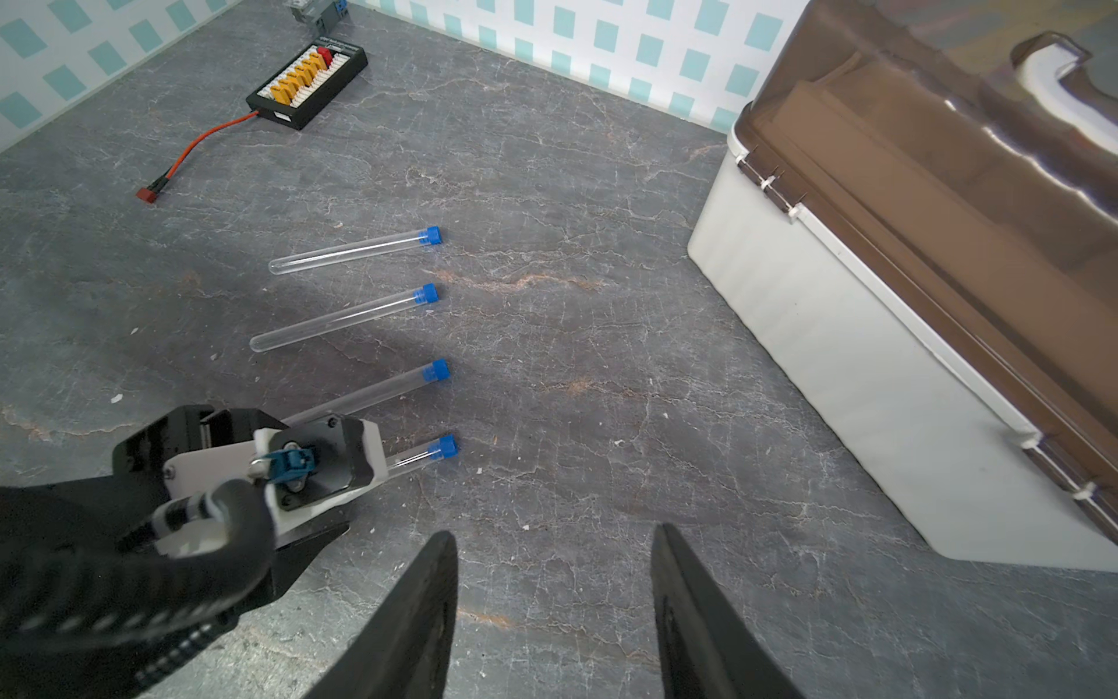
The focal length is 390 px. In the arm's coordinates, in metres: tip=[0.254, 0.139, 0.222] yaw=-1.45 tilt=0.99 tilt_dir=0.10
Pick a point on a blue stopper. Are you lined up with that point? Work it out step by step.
Blue stopper: pixel (448, 445)
Where the gripper would land if lowered vertically: (538, 574)
Gap right in the picture ≈ -0.074 m
Gap up in the picture ≈ 0.084 m
Picture right, in the arm's axes = (cos(yaw), sin(yaw)) = (cos(-1.45), sin(-1.45)) = (0.121, -0.993)
Picture up, in the arm's axes = (-sin(yaw), cos(yaw)) = (0.993, 0.121)
Move = gap right × picture right + gap up × picture up = -0.074 × (0.121, -0.993) + 0.084 × (0.993, 0.121) = (0.074, 0.084) m
New position = tip + move = (0.254, 0.139) + (0.074, 0.084) = (0.328, 0.223) m
Distance to move = √(0.074² + 0.084²) = 0.112 m
Lined up (within 0.02 m)? 0.112 ≥ 0.02, so no
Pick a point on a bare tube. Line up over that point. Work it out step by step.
Bare tube: pixel (405, 382)
Where the gripper would land if lowered vertically: (538, 574)
Gap right in the picture ≈ -0.117 m
Gap up in the picture ≈ 0.131 m
Picture right, in the arm's axes = (cos(yaw), sin(yaw)) = (cos(-1.45), sin(-1.45)) = (0.121, -0.993)
Picture up, in the arm's axes = (-sin(yaw), cos(yaw)) = (0.993, 0.121)
Move = gap right × picture right + gap up × picture up = -0.117 × (0.121, -0.993) + 0.131 × (0.993, 0.121) = (0.116, 0.132) m
New position = tip + move = (0.254, 0.139) + (0.116, 0.132) = (0.370, 0.271) m
Distance to move = √(0.116² + 0.132²) = 0.176 m
Lined up already (within 0.02 m)? 0.176 ≥ 0.02, so no
